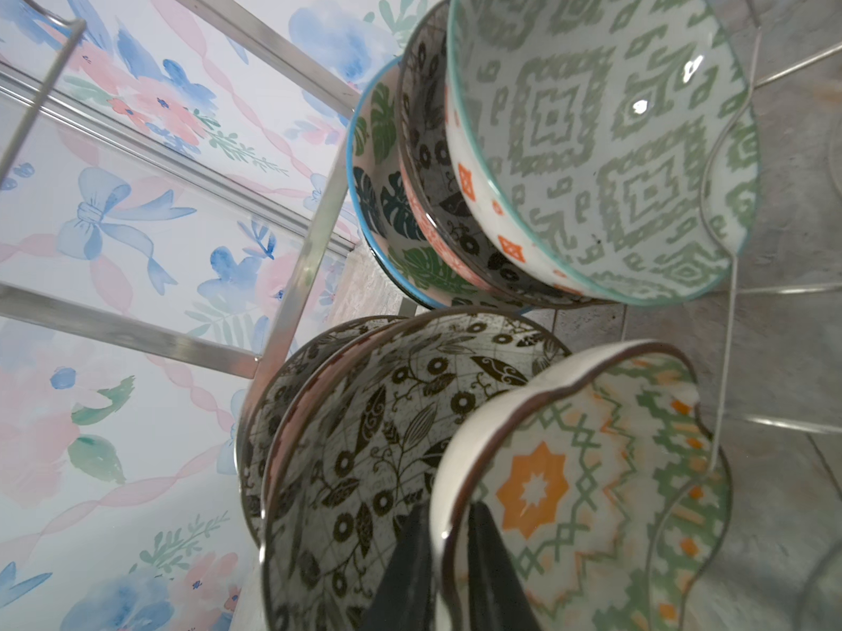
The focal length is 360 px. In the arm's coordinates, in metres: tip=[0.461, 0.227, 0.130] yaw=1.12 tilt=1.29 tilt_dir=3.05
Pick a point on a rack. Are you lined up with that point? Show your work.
Rack: pixel (37, 303)
Where the gripper would land if it went straight down: (654, 552)
Error right in the picture ≈ -0.111 m
Error up in the picture ≈ 0.077 m
Picture right, in the arm's axes = (cos(yaw), sin(yaw)) = (cos(1.12), sin(1.12)) = (0.436, 0.900)
Picture up, in the arm's axes = (-sin(yaw), cos(yaw)) = (-0.900, 0.436)
Move = error right × picture right + error up × picture up = -0.111 × (0.436, 0.900) + 0.077 × (-0.900, 0.436) = (-0.118, -0.066) m
Goal = tip + move = (0.461, 0.227) + (-0.118, -0.066) = (0.343, 0.161) m
Length of the move = √((-0.118)² + (-0.066)²) = 0.135 m
Lined up (within 0.02 m)? 0.135 ≥ 0.02, so no
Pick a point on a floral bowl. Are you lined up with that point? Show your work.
Floral bowl: pixel (596, 98)
Where the gripper would land if it went straight down: (654, 552)
Error right in the picture ≈ 0.070 m (measured in the arm's xy plane; from this camera angle, the point appears left of the landing spot)
Error up in the picture ≈ 0.147 m
Picture right, in the arm's axes = (cos(yaw), sin(yaw)) = (cos(1.12), sin(1.12)) = (0.436, 0.900)
Picture up, in the arm's axes = (-sin(yaw), cos(yaw)) = (-0.900, 0.436)
Move = error right × picture right + error up × picture up = 0.070 × (0.436, 0.900) + 0.147 × (-0.900, 0.436) = (-0.102, 0.127) m
Goal = tip + move = (0.461, 0.227) + (-0.102, 0.127) = (0.359, 0.354) m
Length of the move = √((-0.102)² + 0.127²) = 0.163 m
Lined up (within 0.02 m)? 0.163 ≥ 0.02, so no
